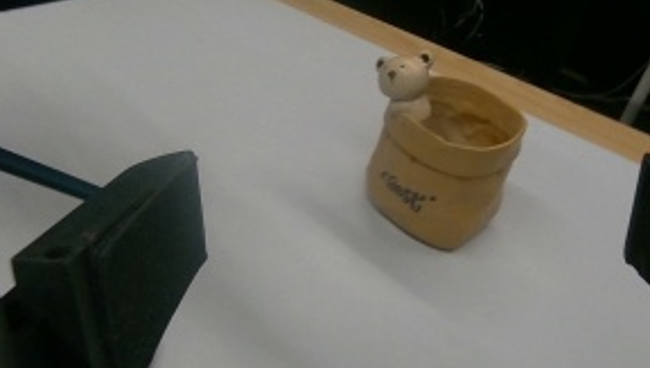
farther from camera (pixel [357, 305] vs pixel [46, 68]): Pixel [46, 68].
deeper object, pixel [637, 360] vs pixel [68, 34]: Pixel [68, 34].
pixel [303, 346] camera range: 23.9 cm.
pixel [165, 55] camera depth: 45.6 cm.
pixel [357, 305] to pixel [46, 68] dist: 33.7 cm.
distance pixel [165, 55] to pixel [637, 360]: 42.6 cm.
